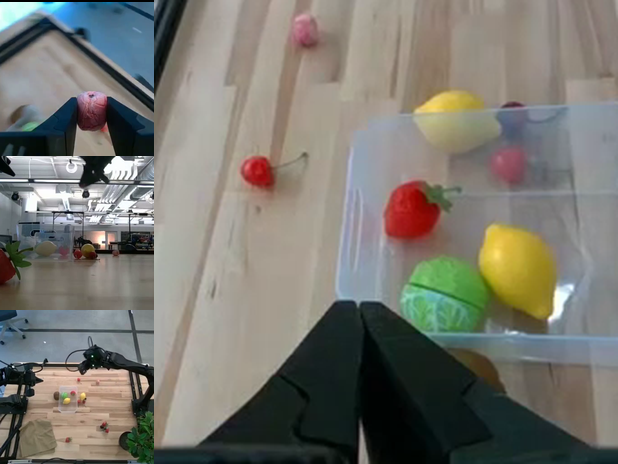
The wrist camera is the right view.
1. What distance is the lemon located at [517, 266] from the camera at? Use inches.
about 13.9 inches
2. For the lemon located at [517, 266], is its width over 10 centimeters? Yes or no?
no
